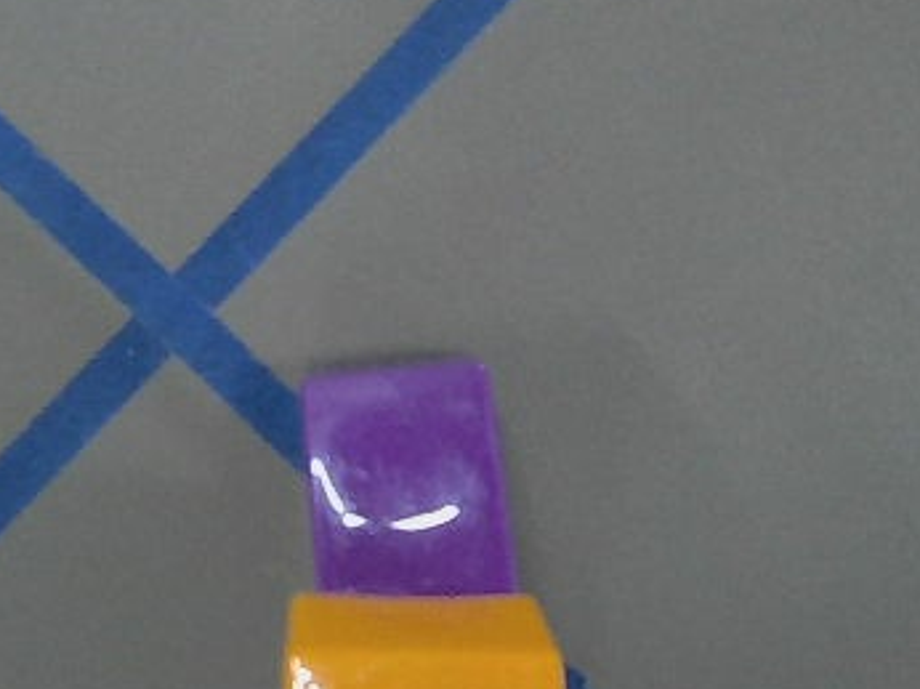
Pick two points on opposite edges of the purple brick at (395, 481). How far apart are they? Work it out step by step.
Actual span ≈ 3.1 cm
Edges: (311, 488), (504, 474)
Span in pixels = √((504 - 311)² + (488 - 474)²) = 194 px
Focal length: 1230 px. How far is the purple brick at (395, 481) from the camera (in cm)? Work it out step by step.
Depth = focal length · actual span / span in pixels = 1230 · 3.1 / 194 = 19.7 cm
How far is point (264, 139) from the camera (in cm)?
21.8
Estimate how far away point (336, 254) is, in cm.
21.9
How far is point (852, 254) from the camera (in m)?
0.216
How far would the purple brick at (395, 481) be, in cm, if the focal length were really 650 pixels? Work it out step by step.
Depth = focal length · actual span / span in pixels = 650 · 3.1 / 194 = 10.4 cm
